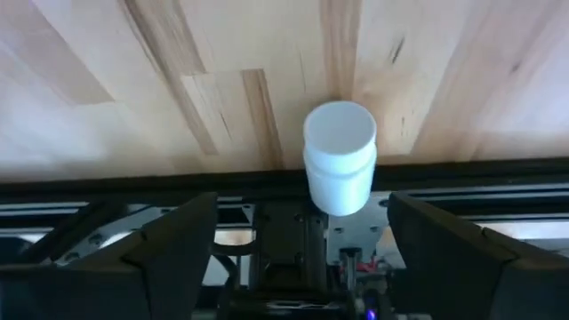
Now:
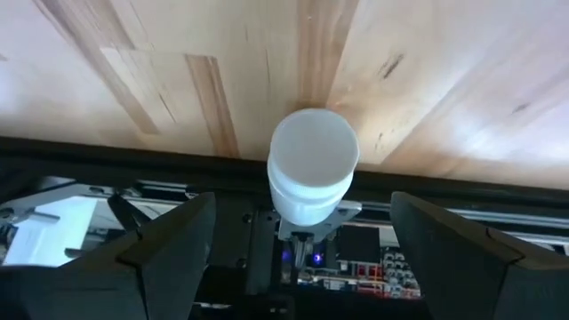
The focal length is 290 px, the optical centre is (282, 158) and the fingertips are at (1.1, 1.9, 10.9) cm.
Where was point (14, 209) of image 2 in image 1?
[102, 235]
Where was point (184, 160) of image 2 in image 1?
[239, 176]
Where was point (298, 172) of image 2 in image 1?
[327, 147]
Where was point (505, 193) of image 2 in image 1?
[538, 166]
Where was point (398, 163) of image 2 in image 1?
[427, 149]
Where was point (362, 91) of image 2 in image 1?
[378, 77]
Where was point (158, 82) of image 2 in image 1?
[220, 101]
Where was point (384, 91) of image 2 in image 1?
[396, 73]
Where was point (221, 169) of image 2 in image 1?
[270, 178]
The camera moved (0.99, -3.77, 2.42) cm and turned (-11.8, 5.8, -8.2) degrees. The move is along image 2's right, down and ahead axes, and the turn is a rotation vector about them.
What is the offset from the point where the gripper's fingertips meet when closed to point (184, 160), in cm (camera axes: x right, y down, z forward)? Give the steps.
In image 1: (239, 176)
Lens distortion: small
Without the rotation = (239, 176) rotated by (11.8, -5.8, 8.2) degrees = (210, 107)
Disparity in y = 107 - 160 = -53 px
Pixels from centre = 107 - 158 = -51 px
Depth = (focal length * move down - pixels from centre * move ahead) / disparity = (290 * (-3.77) - (-51) * 2.42) / (-53) = (-1093.3 - (-123.42)) / (-53) = -969.88 / (-53) = 18.3 cm
Right of the camera = (x - centre x) * depth / focal length = (184 - 282) * 18.3 / 290 = -6.2 cm
Down from the camera = (y - centre y) * depth / focal length = (160 - 158) * 18.3 / 290 = 0.1 cm
From the fingertips = (right, down, depth) - fingertips = (-6.2, 0.1, 18.3) - (1.1, 1.9, 10.9) = (-7.3, -1.8, 7.4) cm
Between the fingers? no
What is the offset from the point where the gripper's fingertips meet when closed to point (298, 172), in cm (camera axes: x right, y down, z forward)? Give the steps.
In image 1: (327, 147)
Lens distortion: small
Without the rotation = (327, 147) rotated by (11.8, -5.8, 8.2) degrees = (304, 91)
Disparity in y = 91 - 172 = -81 px
Pixels from centre = 91 - 158 = -67 px
Depth = (focal length * move down - pixels from centre * move ahead) / disparity = (290 * (-3.77) - (-67) * 2.42) / (-81) = (-1093.3 - (-162.14)) / (-81) = -931.16 / (-81) = 11.5 cm
Right of the camera = (x - centre x) * depth / focal length = (298 - 282) * 11.5 / 290 = 0.6 cm
Down from the camera = (y - centre y) * depth / focal length = (172 - 158) * 11.5 / 290 = 0.6 cm
From the fingertips = (right, down, depth) - fingertips = (0.6, 0.6, 11.5) - (1.1, 1.9, 10.9) = (-0.5, -1.3, 0.6) cm
Between the fingers? maybe
